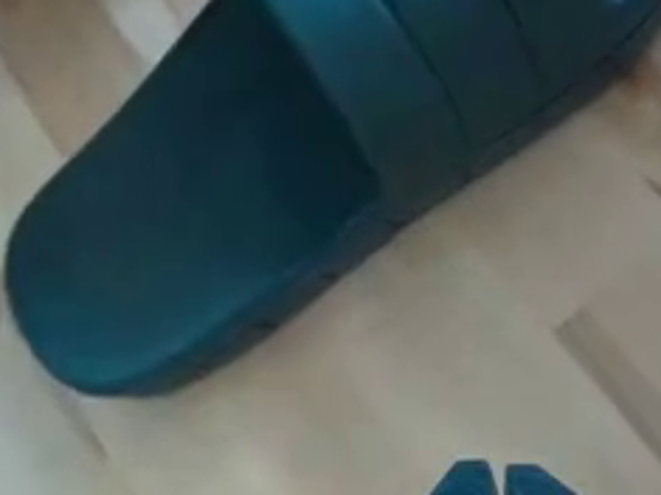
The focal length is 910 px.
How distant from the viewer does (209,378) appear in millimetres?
280

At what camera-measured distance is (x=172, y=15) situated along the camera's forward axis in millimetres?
316

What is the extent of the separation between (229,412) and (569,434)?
10.3 cm

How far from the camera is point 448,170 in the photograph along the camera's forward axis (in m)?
0.225

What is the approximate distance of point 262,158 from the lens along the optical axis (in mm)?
264

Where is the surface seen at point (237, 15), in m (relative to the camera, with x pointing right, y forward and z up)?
(-0.026, 0.280, 0.067)

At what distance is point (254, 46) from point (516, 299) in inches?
4.17

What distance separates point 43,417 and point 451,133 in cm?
17.4

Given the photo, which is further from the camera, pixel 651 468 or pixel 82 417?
pixel 82 417

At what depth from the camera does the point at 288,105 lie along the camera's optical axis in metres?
0.264

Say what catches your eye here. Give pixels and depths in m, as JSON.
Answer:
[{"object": "black slide", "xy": [355, 71], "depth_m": 0.208}]

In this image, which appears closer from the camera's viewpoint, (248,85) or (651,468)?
(651,468)

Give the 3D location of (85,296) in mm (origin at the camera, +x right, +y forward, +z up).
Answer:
(-73, 287, -16)

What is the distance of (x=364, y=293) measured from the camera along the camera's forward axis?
26.1 centimetres

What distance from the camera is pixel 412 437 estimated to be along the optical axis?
0.245m

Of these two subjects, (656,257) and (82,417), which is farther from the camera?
(82,417)

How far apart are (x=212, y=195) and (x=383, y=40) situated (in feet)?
0.278

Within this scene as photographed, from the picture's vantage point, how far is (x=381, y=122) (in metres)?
0.210
